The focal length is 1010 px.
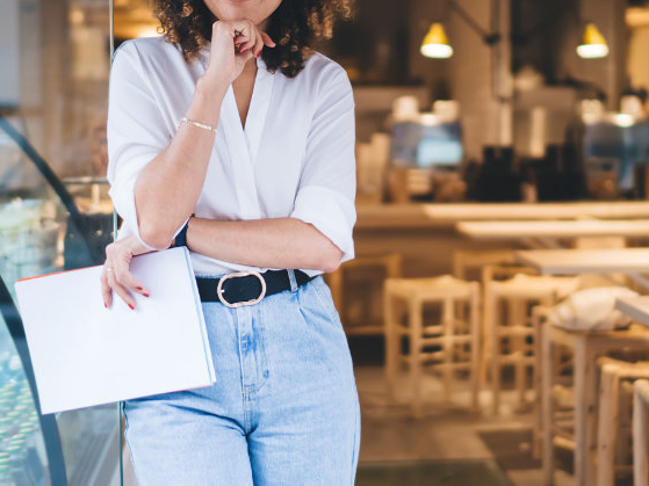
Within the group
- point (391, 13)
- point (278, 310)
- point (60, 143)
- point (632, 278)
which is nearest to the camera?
point (278, 310)

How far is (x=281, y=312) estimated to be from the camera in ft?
4.94

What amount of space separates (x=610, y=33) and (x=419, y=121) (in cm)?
211

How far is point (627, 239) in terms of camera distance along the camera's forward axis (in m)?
5.72

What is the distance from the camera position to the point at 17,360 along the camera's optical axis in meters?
2.25

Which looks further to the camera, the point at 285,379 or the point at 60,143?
the point at 60,143

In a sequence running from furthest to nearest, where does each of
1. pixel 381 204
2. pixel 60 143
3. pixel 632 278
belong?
pixel 381 204 > pixel 632 278 > pixel 60 143

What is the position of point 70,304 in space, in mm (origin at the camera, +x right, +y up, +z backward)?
(-394, -94, -1587)

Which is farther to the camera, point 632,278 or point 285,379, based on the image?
point 632,278

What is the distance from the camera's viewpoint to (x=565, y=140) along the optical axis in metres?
7.59

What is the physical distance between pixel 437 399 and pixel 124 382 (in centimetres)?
425

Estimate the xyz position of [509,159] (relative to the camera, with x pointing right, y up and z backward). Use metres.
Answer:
(1.51, 0.68, -8.12)

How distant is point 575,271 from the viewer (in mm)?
3840

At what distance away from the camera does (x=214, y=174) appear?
5.08ft

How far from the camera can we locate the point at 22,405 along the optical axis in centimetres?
226

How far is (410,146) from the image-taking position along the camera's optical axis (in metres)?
8.45

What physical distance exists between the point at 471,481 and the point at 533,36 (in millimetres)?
4568

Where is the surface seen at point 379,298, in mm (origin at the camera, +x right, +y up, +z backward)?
(359, -361, -6588)

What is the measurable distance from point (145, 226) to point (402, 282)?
4.05m

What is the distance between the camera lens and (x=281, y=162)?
1.57 m

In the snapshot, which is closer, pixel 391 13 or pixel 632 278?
pixel 632 278

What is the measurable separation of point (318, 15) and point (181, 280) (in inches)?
19.5

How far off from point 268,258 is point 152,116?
0.28 metres
